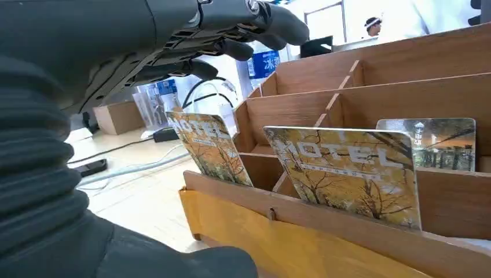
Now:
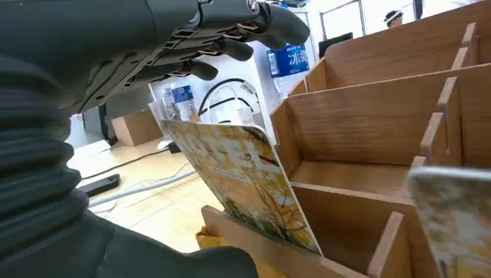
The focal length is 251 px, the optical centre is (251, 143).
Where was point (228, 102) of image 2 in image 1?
[211, 97]
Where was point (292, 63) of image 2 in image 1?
[267, 68]
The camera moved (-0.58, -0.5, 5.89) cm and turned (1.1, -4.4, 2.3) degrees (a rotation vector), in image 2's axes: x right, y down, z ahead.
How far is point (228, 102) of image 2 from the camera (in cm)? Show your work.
Same point in image 1: (211, 97)
Lens distortion: small
Without the rotation = (211, 97) rotated by (-1.1, 4.4, -2.3) degrees = (229, 104)
Parallax in y = 104 - 102 = 2 px, too small to triangulate
Depth ~ 53.2 cm
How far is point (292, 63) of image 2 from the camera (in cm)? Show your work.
Same point in image 1: (267, 68)
Lens distortion: small
Without the rotation = (267, 68) rotated by (-1.1, 4.4, -2.3) degrees = (283, 72)
Parallax in x = 283 - 292 = -9 px, too small to triangulate
Depth ~ 36.0 cm
